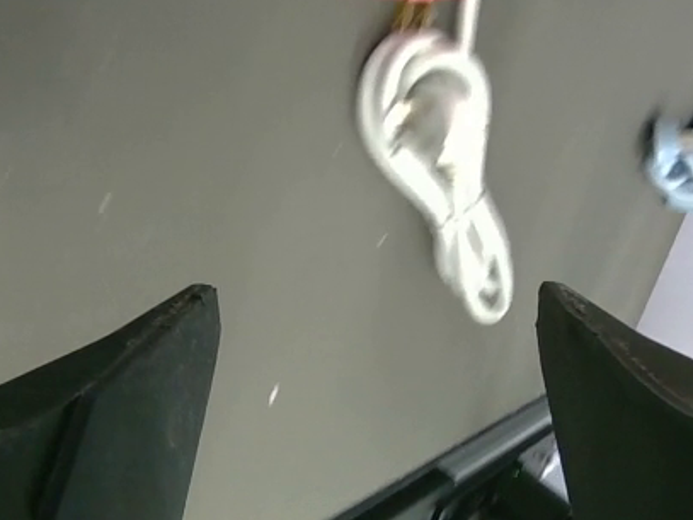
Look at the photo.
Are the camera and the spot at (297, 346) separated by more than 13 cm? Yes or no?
yes
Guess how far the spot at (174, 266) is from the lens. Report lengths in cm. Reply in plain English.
From the lens, the spot at (174, 266) is about 24.4 cm away.
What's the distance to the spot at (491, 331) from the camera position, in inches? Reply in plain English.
The range from the camera to the spot at (491, 331) is 18.4 in.
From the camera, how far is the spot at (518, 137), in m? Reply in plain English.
From the lens, the spot at (518, 137) is about 0.372 m away.
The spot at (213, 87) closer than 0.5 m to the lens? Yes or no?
yes
